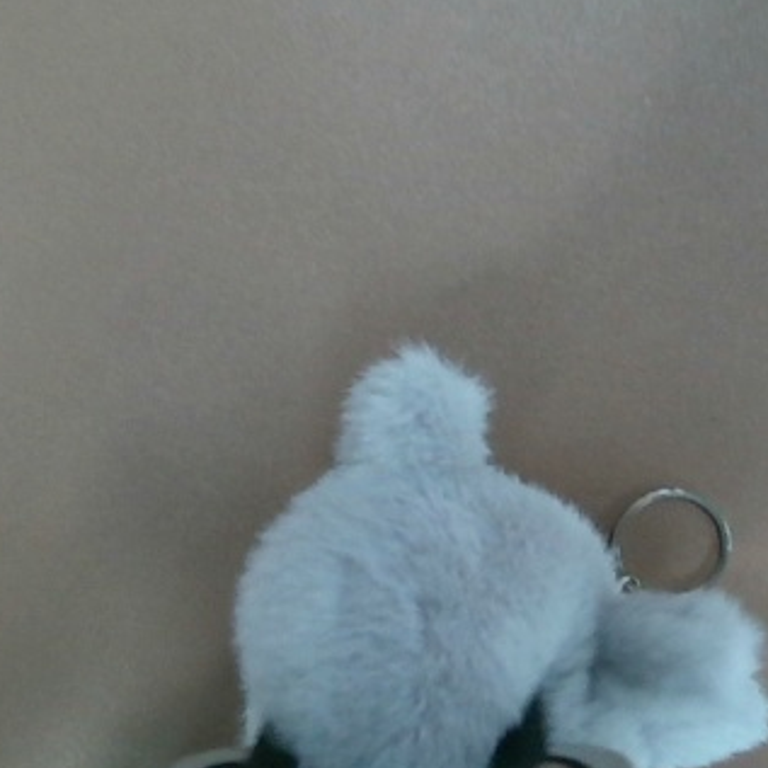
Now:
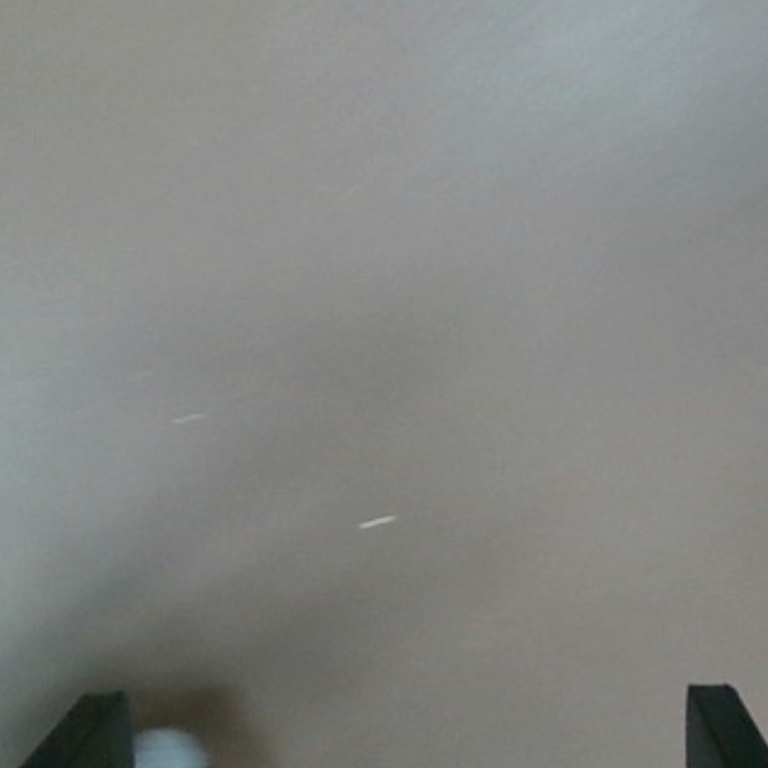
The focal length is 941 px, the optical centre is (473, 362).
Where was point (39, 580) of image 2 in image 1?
[5, 190]
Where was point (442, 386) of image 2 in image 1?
out of view
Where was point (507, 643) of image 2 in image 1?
out of view
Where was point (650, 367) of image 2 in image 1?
out of view
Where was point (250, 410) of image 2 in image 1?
out of view
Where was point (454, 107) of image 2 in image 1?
out of view
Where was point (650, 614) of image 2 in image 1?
out of view
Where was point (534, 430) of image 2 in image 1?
out of view
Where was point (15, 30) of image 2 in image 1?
out of view
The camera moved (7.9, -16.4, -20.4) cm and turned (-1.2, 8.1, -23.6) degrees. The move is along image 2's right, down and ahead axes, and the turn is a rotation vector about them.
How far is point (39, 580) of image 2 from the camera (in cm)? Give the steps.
In image 1: (5, 190)
Lens distortion: small
Corrected for the turn = (5, 190) rotated by (1.2, -8.1, 23.6) degrees = (-48, -61)
Disparity in y = -61 - 580 = -641 px
Pixels from centre = -61 - 362 = -423 px
Depth = (focal length × move down - pixels from centre × move ahead) / disparity = (941 × (-16.4) - (-423) × (-20.4)) / (-641) = (-15432.4 - 8629.2) / (-641) = -24061.6 / (-641) = 37.5 cm
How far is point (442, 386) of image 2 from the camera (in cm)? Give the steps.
In image 1: out of view, so can't triangulate
Estimated depth ≈ 37.0 cm
